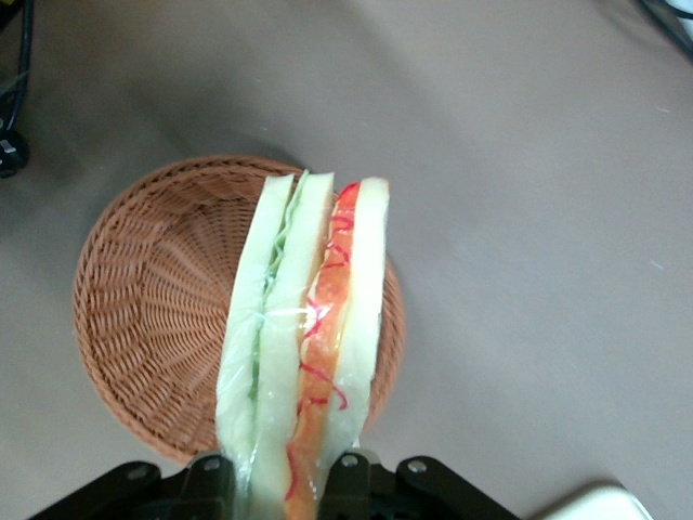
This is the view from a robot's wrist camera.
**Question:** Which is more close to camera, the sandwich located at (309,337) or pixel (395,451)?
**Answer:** The sandwich located at (309,337), I think.

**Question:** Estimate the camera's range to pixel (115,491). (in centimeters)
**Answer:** About 9.2 cm.

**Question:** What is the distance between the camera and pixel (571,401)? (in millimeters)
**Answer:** Roughly 411 mm from the viewpoint.

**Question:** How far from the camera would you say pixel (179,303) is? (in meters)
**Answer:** It's roughly 0.404 m from the lens.

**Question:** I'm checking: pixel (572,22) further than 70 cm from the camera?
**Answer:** nope

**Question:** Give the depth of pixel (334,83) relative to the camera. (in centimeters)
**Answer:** Pixel (334,83) sits about 37.5 cm away.

